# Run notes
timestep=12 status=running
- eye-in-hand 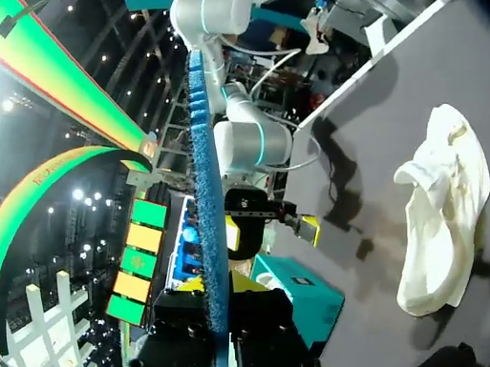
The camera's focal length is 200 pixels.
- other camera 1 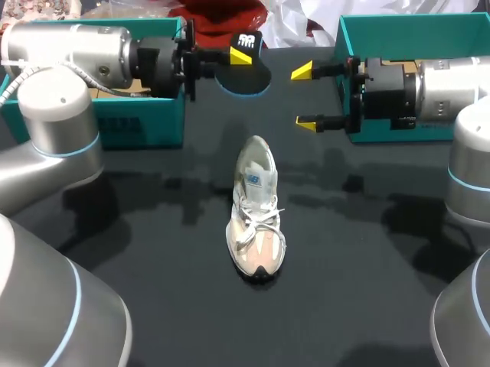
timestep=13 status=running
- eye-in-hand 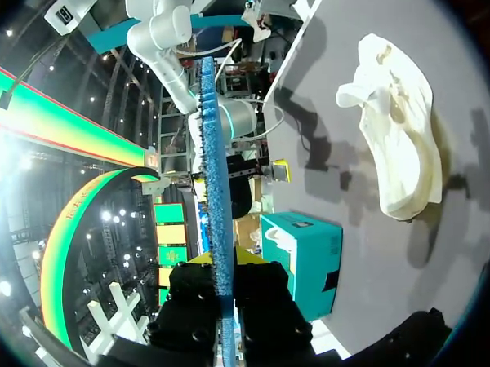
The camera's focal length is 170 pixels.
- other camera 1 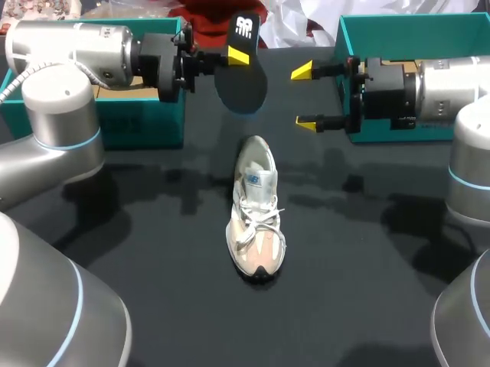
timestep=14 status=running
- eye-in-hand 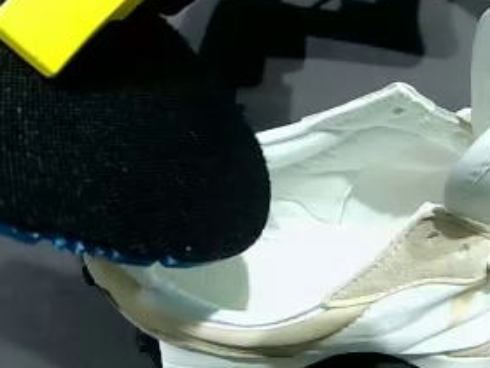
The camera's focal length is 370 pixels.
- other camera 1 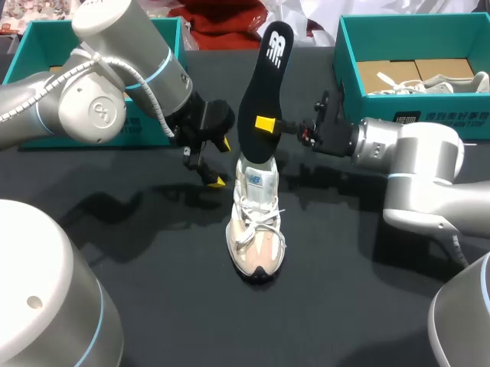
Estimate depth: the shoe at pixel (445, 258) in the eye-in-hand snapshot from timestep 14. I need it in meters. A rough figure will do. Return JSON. {"result_m": 0.1}
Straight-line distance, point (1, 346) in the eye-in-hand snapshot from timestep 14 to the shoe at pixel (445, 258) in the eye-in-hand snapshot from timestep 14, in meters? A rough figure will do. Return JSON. {"result_m": 0.3}
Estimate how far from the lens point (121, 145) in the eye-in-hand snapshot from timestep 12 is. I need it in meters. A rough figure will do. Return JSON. {"result_m": 5.3}
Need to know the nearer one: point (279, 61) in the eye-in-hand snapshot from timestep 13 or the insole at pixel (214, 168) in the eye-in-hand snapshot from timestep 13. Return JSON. {"result": "insole at pixel (214, 168) in the eye-in-hand snapshot from timestep 13"}
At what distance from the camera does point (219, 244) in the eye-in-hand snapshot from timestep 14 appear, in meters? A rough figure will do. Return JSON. {"result_m": 0.1}
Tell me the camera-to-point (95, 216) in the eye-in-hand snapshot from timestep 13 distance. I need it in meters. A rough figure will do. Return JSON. {"result_m": 3.9}
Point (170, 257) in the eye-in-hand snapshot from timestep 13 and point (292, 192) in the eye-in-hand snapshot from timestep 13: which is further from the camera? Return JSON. {"result": "point (170, 257) in the eye-in-hand snapshot from timestep 13"}
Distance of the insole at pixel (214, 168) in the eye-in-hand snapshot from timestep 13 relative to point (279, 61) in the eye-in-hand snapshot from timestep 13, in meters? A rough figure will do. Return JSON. {"result_m": 2.8}
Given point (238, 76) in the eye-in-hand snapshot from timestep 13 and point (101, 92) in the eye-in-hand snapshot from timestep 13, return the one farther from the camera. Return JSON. {"result": "point (101, 92) in the eye-in-hand snapshot from timestep 13"}
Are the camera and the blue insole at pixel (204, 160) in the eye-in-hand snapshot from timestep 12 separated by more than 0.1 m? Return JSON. {"result": false}
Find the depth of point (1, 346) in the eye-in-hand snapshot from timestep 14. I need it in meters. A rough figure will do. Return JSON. {"result_m": 0.2}
